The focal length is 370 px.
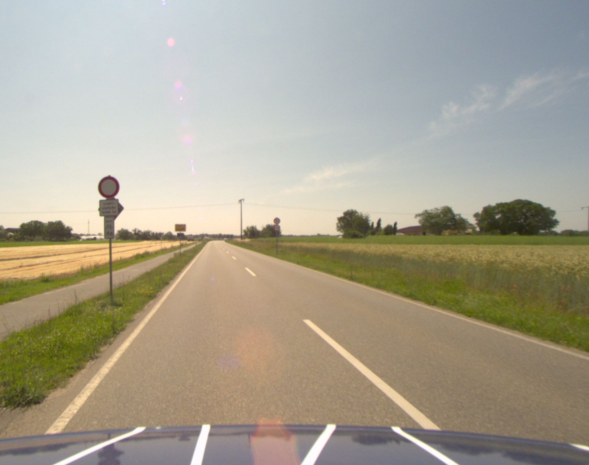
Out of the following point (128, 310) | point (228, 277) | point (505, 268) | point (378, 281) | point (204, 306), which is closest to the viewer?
point (128, 310)

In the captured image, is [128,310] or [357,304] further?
[357,304]

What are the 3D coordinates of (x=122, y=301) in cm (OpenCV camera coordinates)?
(-427, 170, 841)

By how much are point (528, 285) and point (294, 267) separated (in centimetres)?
1154

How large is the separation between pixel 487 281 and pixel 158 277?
36.4 feet

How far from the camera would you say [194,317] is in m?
7.44

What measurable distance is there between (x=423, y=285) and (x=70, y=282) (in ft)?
47.6

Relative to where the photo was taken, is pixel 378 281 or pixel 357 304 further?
pixel 378 281

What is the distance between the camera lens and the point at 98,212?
891 cm

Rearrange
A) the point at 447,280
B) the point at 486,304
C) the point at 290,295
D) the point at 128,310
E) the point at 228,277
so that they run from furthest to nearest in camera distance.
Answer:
the point at 228,277 > the point at 447,280 > the point at 290,295 > the point at 486,304 > the point at 128,310

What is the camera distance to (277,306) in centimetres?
892

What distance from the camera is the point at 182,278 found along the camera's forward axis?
14629 mm

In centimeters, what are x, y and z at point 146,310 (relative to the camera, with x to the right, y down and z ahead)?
(-351, 183, 812)

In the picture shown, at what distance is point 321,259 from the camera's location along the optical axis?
2518 centimetres

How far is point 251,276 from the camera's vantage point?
15.4 m

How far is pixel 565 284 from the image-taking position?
10997 mm

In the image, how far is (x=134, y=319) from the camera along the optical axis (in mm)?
7187

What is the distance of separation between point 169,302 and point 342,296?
15.8 ft

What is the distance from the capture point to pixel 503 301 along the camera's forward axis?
1010 cm

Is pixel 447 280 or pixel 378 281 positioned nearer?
pixel 447 280

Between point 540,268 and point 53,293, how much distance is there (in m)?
15.2

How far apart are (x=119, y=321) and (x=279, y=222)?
2743 cm

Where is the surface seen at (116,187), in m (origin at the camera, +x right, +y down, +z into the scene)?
(-4.70, -1.22, 8.97)
